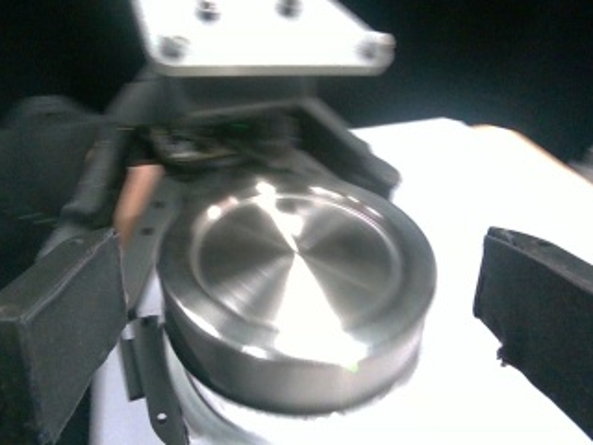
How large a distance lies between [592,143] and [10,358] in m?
2.002

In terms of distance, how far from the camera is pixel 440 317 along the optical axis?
1.163ft

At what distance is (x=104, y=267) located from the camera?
0.076 metres

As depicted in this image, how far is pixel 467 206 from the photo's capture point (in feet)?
1.544

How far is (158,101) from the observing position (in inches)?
5.29

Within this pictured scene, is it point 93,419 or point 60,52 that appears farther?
point 60,52

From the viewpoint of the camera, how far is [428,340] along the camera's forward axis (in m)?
0.336

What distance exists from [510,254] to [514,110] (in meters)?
1.462

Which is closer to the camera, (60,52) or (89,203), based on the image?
(89,203)

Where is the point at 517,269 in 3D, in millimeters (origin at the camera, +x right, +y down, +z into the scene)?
(43, 9, 82)

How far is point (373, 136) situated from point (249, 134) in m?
0.453

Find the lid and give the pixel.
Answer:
(297, 269)

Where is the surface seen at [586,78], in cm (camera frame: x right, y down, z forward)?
(93.3, -46.6, 137.9)

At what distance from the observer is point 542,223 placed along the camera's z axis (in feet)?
1.510

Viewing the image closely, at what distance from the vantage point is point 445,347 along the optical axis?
0.333 meters

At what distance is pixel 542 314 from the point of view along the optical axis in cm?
7.8

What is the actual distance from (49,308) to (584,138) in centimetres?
194.1

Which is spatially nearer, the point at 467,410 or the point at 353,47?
the point at 353,47
